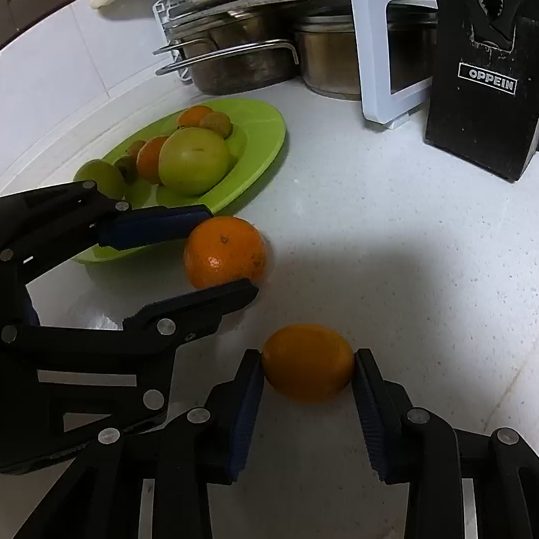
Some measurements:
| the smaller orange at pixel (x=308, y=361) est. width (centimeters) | 3 |
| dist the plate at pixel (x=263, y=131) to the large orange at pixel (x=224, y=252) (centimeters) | 14 |
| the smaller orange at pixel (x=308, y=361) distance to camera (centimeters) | 10 |
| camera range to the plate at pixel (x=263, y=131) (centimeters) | 23 |
